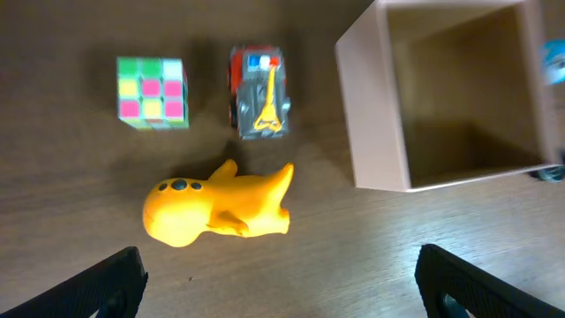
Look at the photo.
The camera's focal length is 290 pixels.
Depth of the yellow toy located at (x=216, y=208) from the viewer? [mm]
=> 262 millimeters.
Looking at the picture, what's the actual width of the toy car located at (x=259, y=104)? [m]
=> 0.056 meters.
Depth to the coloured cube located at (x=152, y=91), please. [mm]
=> 263 millimeters.
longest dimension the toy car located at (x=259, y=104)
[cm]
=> 9.0 centimeters.
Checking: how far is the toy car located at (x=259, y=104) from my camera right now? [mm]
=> 267 millimeters.
